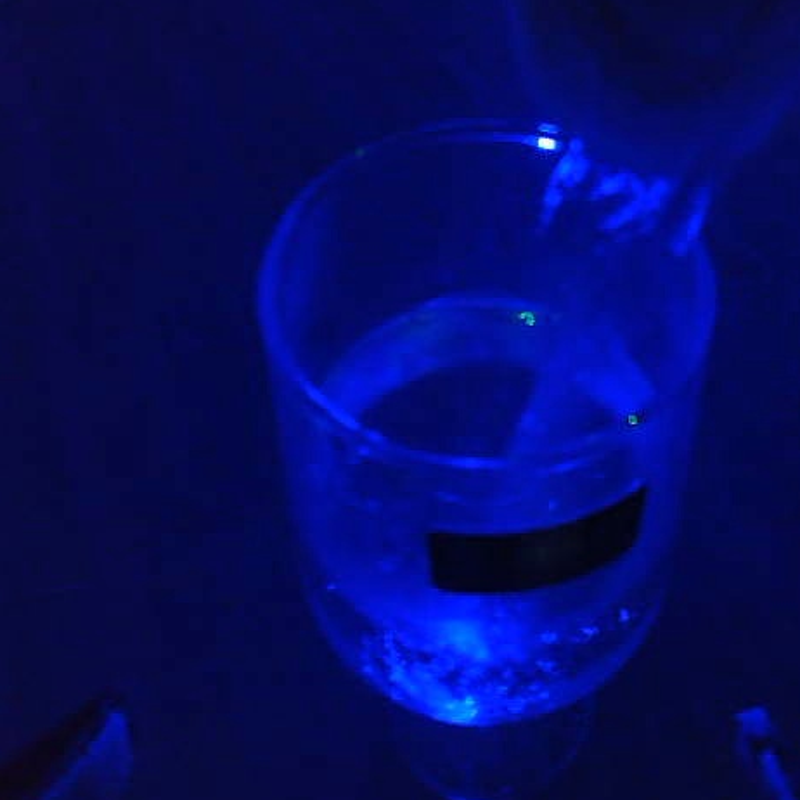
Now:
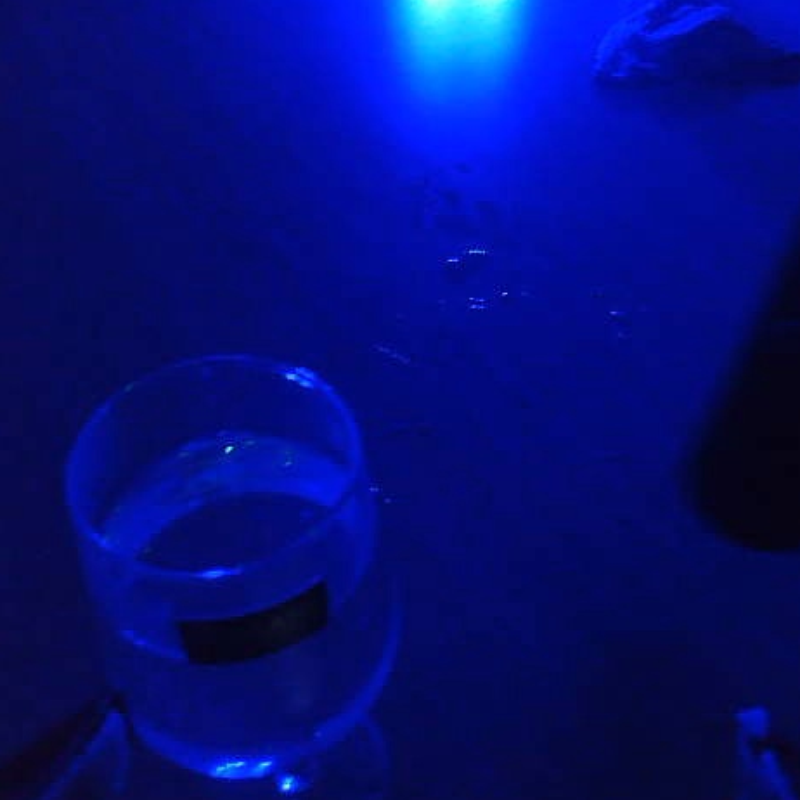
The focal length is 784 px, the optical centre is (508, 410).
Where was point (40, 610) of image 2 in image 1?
[215, 472]
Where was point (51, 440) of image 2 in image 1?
[222, 289]
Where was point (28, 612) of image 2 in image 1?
[203, 473]
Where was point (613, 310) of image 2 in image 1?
out of view
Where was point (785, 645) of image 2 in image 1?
out of view
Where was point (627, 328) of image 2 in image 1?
out of view
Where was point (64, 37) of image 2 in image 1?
out of view
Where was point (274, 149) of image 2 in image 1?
out of view
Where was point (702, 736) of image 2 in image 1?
out of view
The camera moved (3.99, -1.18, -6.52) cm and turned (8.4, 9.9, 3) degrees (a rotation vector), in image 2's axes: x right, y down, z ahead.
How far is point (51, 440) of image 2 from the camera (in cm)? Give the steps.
Match in image 1: (222, 289)
Lens distortion: small
Without the rotation = (222, 289) rotated by (-8.4, -9.9, -3) degrees = (57, 420)
Shift in y = 420 - 440 = -20 px
Pixels from centre = 420 - 410 = 10 px
Depth = (focal length * move down - pixels from centre * move ahead) / shift = (784 * (-1.18) - 10 * (-6.52)) / (-20) = (-925.12 - (-65.2)) / (-20) = -859.92 / (-20) = 43.0 cm
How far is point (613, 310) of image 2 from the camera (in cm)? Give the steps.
Match in image 1: out of view, so can't triangulate
Depth by eye ~ 55.6 cm
